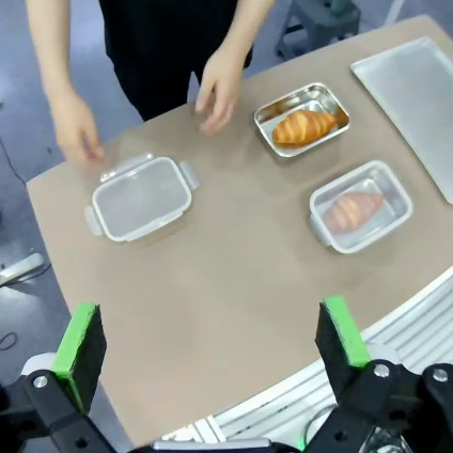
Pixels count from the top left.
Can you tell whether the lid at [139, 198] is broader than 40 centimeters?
No.
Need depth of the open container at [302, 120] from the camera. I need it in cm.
76.7 centimeters.
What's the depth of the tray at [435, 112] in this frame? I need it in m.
0.823 meters.
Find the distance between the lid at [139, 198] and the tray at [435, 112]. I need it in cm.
72.6 centimeters.
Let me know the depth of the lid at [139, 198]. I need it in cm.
76.7 centimeters.
